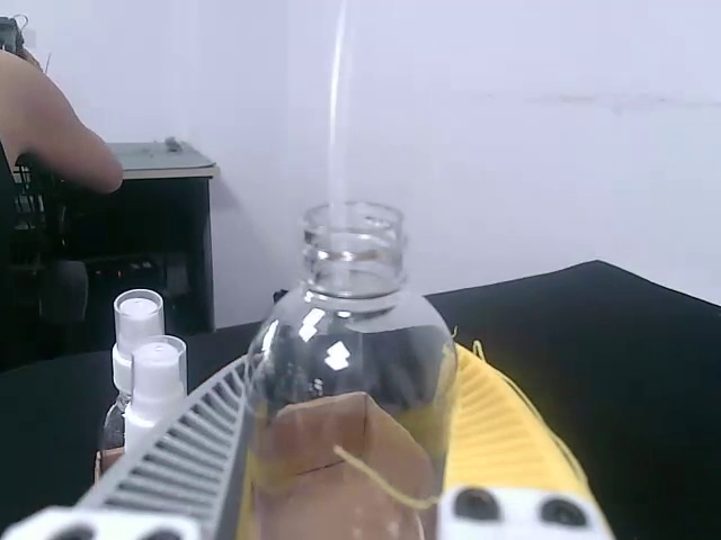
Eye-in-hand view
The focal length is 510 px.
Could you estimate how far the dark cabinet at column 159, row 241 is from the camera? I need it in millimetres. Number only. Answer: 1603
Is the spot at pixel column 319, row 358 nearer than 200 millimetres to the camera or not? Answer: Yes
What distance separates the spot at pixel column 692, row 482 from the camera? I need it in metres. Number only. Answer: 0.340
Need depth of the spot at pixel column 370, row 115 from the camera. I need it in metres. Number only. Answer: 1.286
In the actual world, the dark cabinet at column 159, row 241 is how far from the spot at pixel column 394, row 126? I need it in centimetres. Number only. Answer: 84.1
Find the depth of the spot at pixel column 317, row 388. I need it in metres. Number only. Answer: 0.098
